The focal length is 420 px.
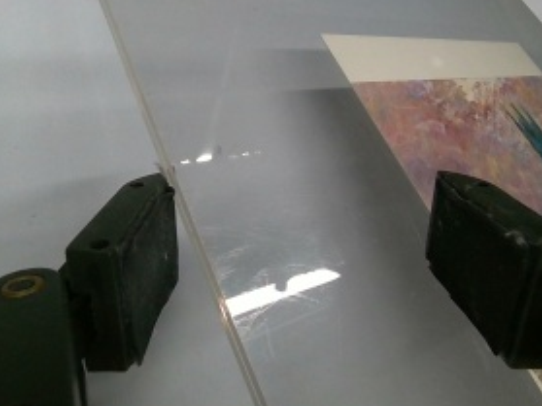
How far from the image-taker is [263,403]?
0.117 meters

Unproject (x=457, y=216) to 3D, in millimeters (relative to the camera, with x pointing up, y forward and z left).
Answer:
(-3, 86, -38)

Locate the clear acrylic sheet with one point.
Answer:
(292, 193)

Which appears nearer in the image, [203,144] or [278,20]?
[203,144]

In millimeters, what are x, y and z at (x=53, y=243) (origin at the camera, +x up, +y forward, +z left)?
(-10, 107, 55)

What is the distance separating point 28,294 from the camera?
6.3cm

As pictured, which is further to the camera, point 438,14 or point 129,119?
point 438,14

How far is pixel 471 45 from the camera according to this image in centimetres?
18.4

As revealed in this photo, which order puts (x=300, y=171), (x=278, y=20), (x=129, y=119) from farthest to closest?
(x=278, y=20)
(x=300, y=171)
(x=129, y=119)

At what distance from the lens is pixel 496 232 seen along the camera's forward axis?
7.5 cm

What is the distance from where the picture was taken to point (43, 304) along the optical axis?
2.40 inches

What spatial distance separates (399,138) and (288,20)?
0.262 ft

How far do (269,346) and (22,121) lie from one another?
93mm

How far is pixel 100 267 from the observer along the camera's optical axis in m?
0.066

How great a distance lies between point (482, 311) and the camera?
0.263 feet

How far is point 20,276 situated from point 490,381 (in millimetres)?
155

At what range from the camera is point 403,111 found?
0.137 meters
